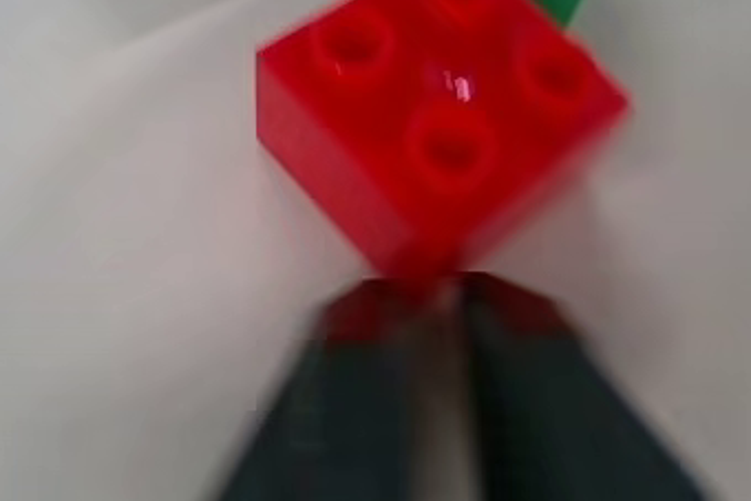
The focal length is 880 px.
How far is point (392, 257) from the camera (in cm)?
9.8
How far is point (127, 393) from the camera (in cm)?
10.1
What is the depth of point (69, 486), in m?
0.096
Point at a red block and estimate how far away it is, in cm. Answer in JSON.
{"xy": [442, 102], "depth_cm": 9.2}
